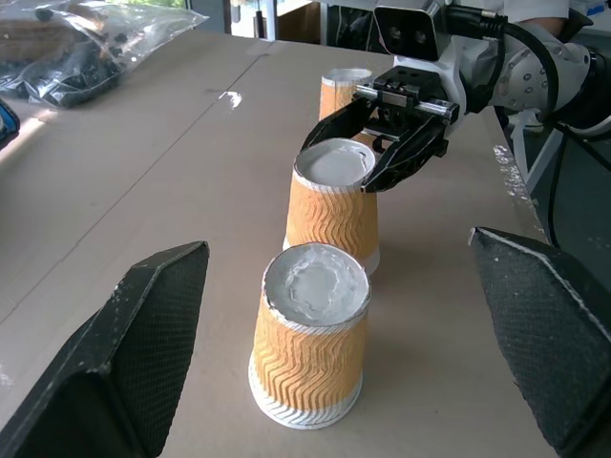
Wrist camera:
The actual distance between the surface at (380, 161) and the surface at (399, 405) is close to 6 inches.
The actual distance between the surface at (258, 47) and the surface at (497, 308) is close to 28 inches.
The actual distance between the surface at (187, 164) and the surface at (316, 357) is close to 11 inches.
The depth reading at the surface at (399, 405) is 9 inches.
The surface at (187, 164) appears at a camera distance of 16 inches.
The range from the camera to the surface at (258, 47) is 27 inches.
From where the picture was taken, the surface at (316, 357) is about 7 inches away.
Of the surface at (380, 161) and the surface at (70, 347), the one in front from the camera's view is the surface at (70, 347).
